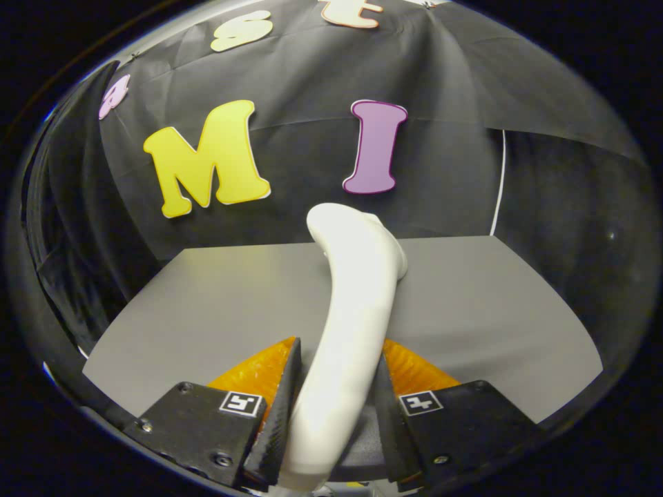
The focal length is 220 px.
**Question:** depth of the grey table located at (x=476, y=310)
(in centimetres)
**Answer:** That's 15.7 cm.

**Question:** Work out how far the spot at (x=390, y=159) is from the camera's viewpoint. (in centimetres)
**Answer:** It's roughly 54.6 cm from the lens.

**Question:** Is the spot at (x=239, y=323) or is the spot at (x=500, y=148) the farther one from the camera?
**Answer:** The spot at (x=500, y=148) is the farther one.

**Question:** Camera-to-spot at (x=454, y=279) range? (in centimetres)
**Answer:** Maybe 20.3 cm.

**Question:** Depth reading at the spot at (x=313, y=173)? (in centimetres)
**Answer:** I'd say 54.3 cm.

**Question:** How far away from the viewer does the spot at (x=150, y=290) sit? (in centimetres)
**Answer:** Maybe 21.9 cm.

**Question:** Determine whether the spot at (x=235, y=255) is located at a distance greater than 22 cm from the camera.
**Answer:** Yep.

